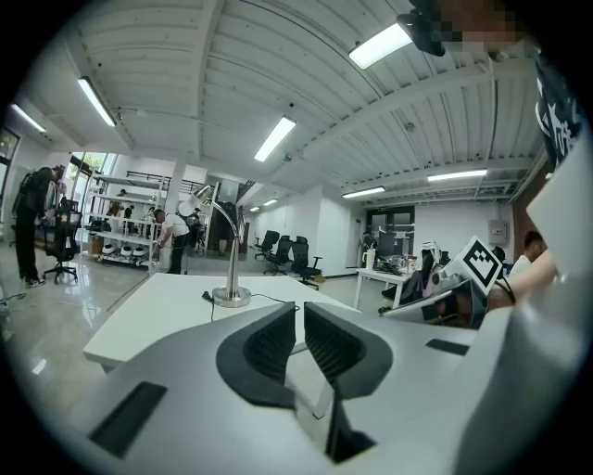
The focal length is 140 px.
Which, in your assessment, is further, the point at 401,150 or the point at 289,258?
the point at 289,258

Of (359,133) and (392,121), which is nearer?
(392,121)

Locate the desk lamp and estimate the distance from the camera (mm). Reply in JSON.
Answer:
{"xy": [232, 264], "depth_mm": 479}

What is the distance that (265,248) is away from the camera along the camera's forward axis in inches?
179.08

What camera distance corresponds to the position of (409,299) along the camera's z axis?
1314mm

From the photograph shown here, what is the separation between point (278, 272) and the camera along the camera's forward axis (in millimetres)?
3627

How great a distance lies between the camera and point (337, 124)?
1784mm

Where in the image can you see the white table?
(157, 320)

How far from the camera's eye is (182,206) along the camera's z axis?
1.244 ft

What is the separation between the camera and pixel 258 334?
0.065 m

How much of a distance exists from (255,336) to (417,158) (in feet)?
11.105

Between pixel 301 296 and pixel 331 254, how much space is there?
3.488 metres

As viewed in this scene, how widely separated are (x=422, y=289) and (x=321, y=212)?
296.5 centimetres

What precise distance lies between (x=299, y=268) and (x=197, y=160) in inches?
140.42

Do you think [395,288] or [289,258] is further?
[289,258]

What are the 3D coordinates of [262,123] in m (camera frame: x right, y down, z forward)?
(-0.581, -1.863, 1.931)

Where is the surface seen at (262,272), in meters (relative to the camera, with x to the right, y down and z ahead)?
(-0.915, 0.961, 3.543)

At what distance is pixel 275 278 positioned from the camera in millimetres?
874

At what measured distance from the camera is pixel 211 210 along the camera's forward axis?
451.9cm
